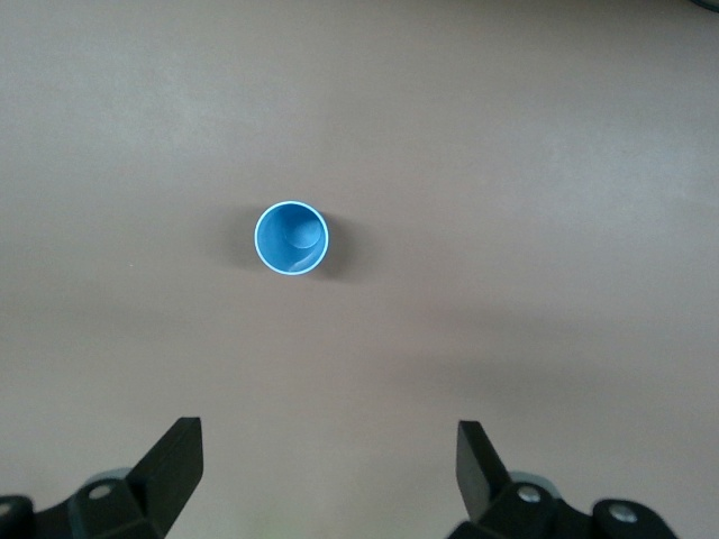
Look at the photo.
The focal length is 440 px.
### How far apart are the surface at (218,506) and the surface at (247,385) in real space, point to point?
The distance is about 20.2 centimetres.

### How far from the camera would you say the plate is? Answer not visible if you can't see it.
not visible

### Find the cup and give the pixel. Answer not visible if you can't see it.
(291,238)

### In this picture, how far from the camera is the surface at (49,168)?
54.6 centimetres, roughly.

